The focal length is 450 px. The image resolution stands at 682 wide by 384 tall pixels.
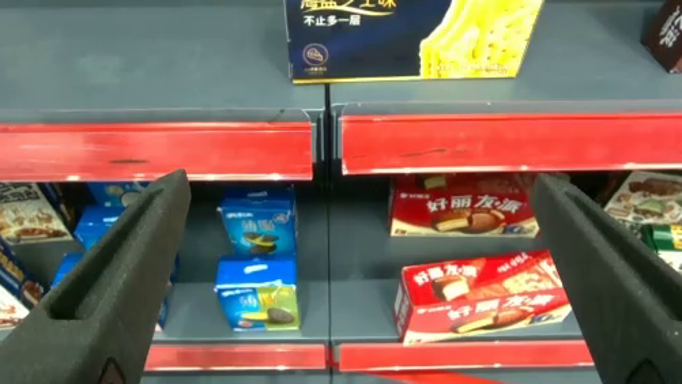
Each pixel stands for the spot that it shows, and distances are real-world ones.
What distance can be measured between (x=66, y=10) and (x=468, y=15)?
13.31 inches

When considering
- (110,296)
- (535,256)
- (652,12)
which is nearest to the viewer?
(110,296)

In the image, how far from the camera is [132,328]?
85 millimetres

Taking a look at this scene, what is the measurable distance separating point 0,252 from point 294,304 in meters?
0.366

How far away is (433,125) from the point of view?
31.9 cm

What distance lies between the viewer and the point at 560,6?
0.395 meters

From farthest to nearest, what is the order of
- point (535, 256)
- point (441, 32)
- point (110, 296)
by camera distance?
1. point (535, 256)
2. point (441, 32)
3. point (110, 296)

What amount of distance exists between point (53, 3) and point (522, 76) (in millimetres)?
400

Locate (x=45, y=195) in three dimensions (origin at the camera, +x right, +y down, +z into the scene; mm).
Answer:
(-420, 5, 626)

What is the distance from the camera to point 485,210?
0.693m

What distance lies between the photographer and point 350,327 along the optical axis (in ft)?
2.116

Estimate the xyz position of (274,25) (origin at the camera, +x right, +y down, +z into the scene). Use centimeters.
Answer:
(-5.7, -14.3, 38.4)

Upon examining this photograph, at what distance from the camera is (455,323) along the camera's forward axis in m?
0.599

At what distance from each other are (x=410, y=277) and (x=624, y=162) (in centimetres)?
31.1

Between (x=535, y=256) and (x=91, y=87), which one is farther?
(x=535, y=256)

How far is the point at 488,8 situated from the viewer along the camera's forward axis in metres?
0.291

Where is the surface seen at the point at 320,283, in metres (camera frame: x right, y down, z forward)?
(-0.032, 0.141, 0.688)

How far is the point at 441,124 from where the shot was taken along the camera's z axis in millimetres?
319

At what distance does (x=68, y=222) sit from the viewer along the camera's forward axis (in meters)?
0.678

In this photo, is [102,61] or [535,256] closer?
[102,61]

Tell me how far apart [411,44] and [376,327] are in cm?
44.8

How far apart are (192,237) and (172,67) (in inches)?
16.83
